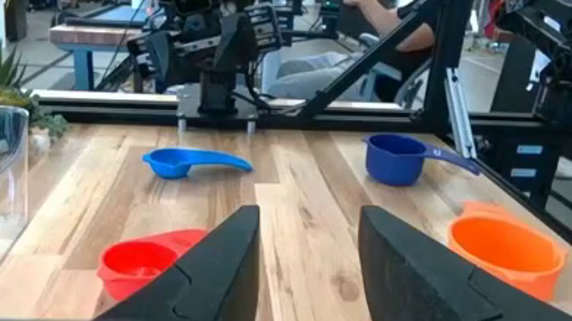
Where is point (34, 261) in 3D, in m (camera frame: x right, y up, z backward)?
(-0.212, -0.085, -0.395)

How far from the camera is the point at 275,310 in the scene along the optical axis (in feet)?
1.197

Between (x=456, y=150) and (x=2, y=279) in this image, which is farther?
(x=456, y=150)

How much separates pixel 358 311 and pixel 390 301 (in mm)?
299

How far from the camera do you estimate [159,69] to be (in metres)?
0.548

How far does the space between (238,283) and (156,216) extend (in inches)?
16.89

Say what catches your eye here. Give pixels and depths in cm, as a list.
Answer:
- table (307, 230): 47.8 cm

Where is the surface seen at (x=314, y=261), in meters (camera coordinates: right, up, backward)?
(0.025, -0.090, -0.429)

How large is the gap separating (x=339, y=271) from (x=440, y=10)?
0.513m

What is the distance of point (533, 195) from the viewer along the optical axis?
0.873 metres

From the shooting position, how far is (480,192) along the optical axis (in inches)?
23.24

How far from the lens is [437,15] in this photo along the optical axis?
2.477 ft

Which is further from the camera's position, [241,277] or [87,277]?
[87,277]

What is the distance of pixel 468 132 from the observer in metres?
0.714

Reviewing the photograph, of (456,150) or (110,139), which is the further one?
(456,150)

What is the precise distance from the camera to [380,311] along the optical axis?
0.305 feet

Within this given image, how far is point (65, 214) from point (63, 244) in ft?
0.179

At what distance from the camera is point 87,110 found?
0.731 meters
